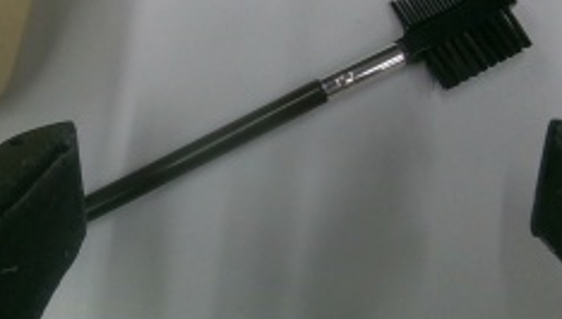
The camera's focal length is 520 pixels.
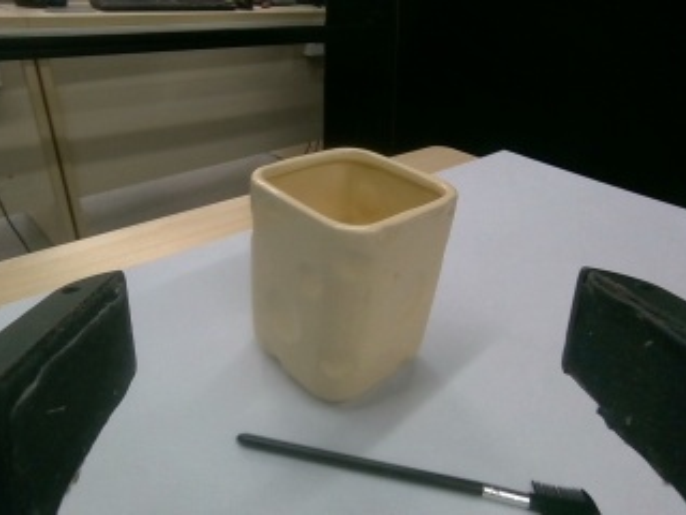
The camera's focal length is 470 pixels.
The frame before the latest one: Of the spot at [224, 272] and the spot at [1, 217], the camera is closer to the spot at [1, 217].
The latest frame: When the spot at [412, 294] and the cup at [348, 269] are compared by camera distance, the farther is the spot at [412, 294].
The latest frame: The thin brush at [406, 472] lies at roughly 8.5 inches from the camera.
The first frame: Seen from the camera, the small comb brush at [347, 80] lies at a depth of 4.8 inches.
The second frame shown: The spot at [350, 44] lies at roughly 51.6 inches from the camera.
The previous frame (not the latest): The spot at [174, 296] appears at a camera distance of 4.8 inches.
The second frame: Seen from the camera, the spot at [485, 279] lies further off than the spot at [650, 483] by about 5.4 inches.
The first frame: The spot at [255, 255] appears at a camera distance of 4.8 inches.
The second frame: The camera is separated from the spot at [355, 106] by 56.4 inches.
